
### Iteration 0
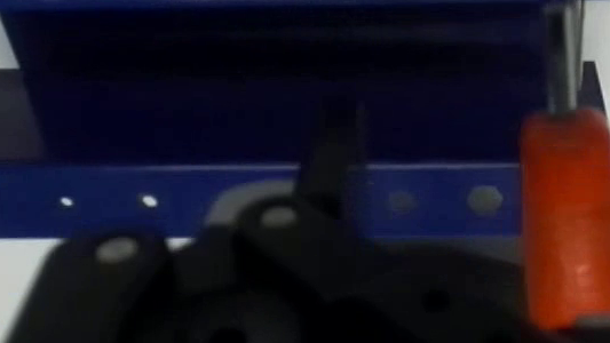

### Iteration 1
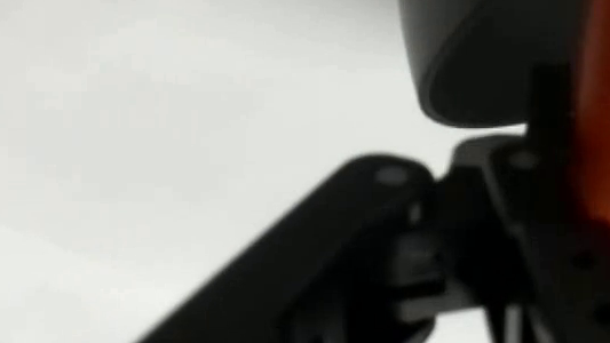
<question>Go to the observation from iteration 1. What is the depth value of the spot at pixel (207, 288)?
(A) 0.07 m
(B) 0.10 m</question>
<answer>(B)</answer>
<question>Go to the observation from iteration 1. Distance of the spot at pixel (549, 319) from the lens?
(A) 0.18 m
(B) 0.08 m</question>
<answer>(B)</answer>
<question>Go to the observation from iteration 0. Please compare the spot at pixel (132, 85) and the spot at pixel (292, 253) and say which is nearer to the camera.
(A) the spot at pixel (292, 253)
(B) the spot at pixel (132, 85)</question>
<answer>(A)</answer>
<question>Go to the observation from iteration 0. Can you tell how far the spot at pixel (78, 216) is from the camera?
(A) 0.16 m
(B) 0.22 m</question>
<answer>(B)</answer>
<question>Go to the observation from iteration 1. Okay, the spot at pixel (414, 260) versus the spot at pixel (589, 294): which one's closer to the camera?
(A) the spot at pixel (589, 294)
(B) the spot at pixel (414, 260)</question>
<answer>(A)</answer>
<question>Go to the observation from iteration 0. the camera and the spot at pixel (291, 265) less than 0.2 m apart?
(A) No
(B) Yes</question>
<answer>(B)</answer>
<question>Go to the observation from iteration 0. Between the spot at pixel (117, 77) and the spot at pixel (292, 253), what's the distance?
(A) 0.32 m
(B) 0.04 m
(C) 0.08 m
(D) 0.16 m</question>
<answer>(D)</answer>
